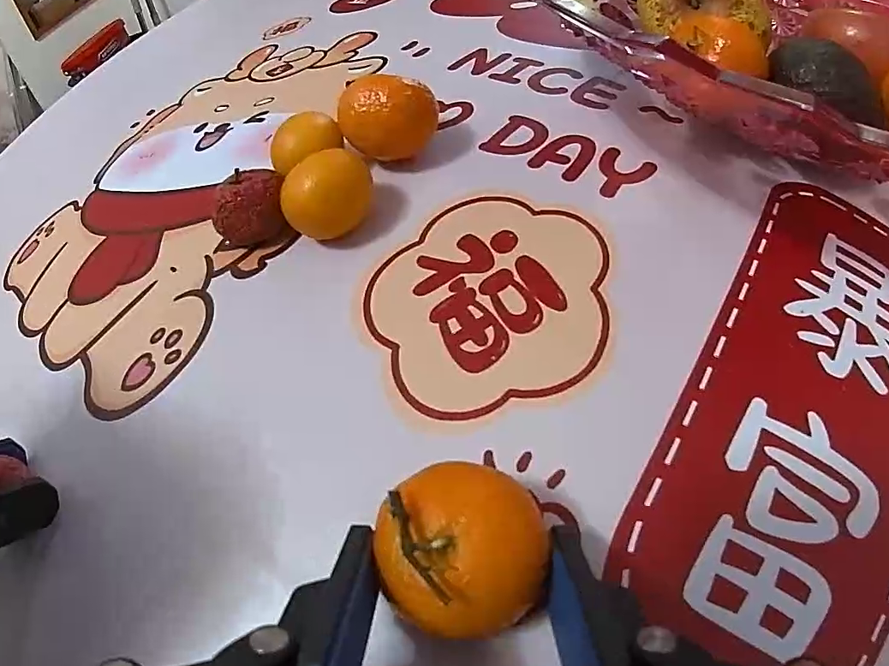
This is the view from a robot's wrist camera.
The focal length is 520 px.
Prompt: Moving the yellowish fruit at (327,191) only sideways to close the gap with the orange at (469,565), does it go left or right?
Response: Right

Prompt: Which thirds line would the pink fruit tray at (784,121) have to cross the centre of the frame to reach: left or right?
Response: Left

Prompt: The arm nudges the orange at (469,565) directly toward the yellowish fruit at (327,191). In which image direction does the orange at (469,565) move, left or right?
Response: Left

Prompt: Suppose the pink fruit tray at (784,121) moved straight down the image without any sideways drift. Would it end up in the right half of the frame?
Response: Yes

